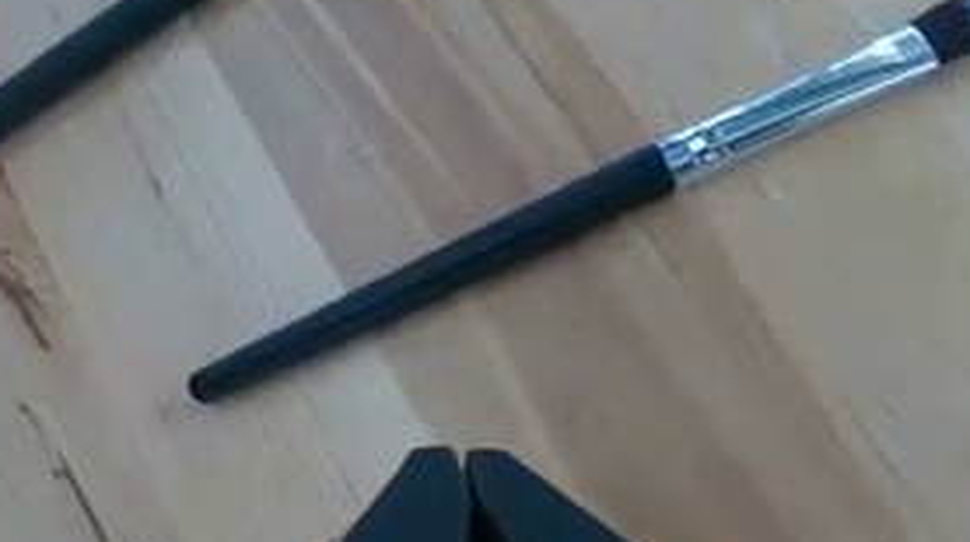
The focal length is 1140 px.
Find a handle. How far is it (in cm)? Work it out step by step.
Position in the image: (551, 222)
Opposite edges: (191, 394), (667, 165)
Span in pixels = sqrt((667 - 191)^2 + (394 - 165)^2) = 528 px
True span ≈ 8.3 cm
Distance from the camera = focal length * true span / span in pixels = 1140 * 8.3 / 528 = 17.9 cm
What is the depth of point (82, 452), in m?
0.191
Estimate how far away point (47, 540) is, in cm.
19.0
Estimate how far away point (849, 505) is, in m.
0.156
